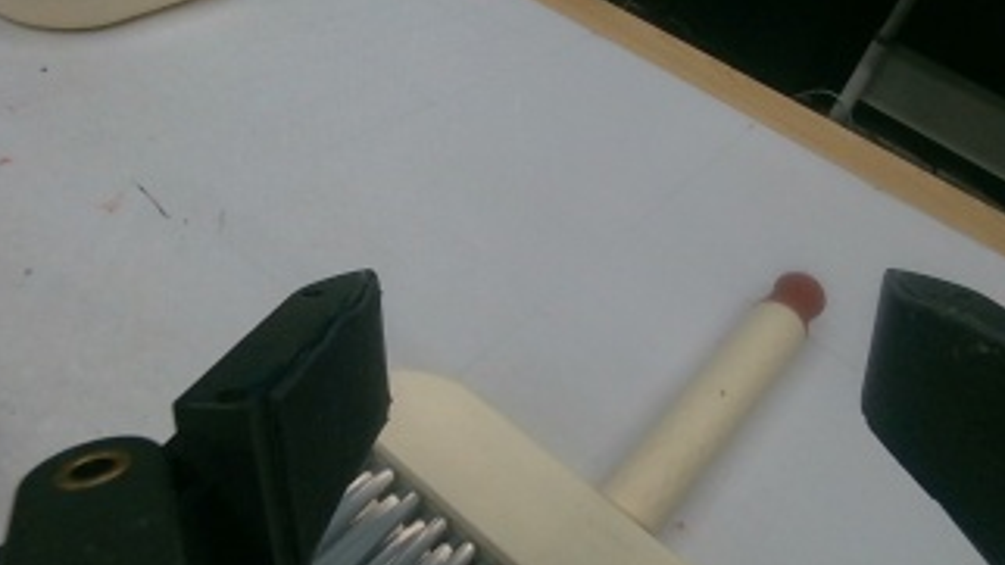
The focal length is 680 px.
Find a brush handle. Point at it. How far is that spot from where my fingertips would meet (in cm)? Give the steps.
Where the fingertips would meet: at (626, 329), depth ≈ 11.2 cm
Brush handle: at (644, 488), depth ≈ 19.9 cm
Forward = object depth − fingertip depth = 19.9 − 11.2 = 8.7 cm
Right of the fingertips ≈ 1.2 cm
Down from the fingertips ≈ 5.2 cm
Distance = √(forward² + right² + down²) = √(8.7² + 1.2² + 5.2²) = 10.2 cm
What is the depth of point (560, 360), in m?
0.240
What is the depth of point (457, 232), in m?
0.274
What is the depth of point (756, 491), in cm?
22.1
